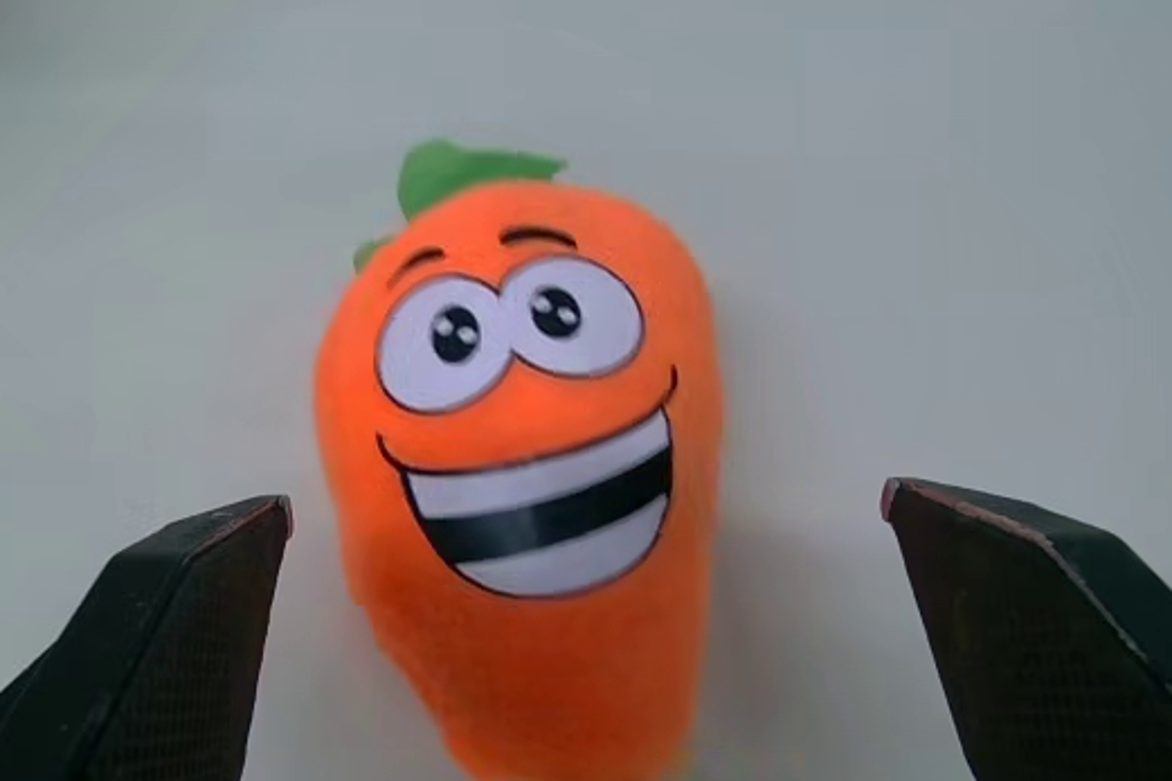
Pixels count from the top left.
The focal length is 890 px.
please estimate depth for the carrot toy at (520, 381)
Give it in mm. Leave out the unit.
122

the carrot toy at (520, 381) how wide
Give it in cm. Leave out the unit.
5.8

